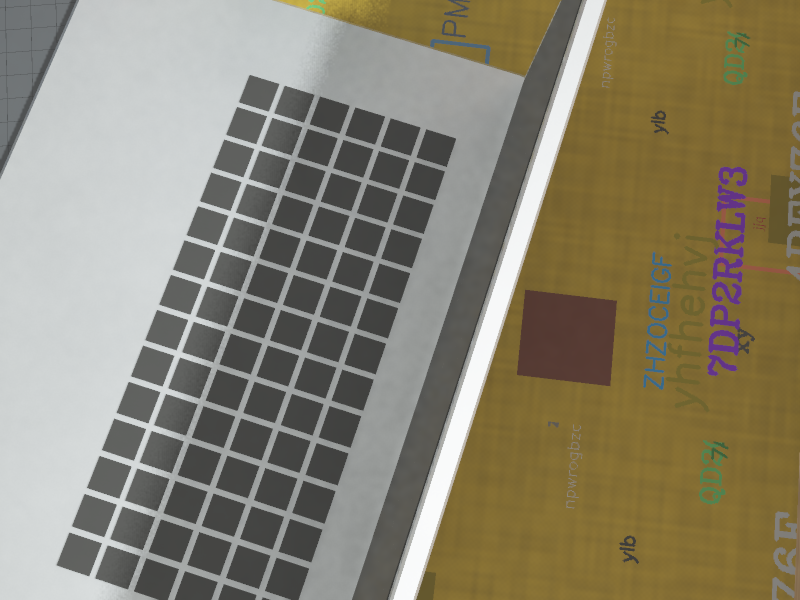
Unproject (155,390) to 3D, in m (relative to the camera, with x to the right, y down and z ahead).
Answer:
(-0.117, 0.043, 0.722)

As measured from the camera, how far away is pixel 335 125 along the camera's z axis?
30.15 inches

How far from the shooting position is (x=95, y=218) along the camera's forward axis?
74.9 cm

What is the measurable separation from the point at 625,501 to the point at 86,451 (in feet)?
0.846

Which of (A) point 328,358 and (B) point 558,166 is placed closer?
(A) point 328,358

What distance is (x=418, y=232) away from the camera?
751mm

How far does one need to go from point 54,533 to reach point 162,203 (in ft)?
0.557

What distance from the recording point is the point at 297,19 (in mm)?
785

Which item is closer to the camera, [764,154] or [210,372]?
[210,372]

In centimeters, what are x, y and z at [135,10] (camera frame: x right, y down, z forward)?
(-13.7, -15.0, 78.4)

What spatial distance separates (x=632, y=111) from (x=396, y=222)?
141 mm

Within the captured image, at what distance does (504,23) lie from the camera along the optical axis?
801mm

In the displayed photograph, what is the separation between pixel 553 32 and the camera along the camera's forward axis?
65.8cm

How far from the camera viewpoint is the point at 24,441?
0.714 metres

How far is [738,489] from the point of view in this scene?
72.8 centimetres

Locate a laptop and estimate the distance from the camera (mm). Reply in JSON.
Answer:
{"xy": [256, 295], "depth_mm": 738}

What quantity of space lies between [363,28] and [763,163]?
219 millimetres
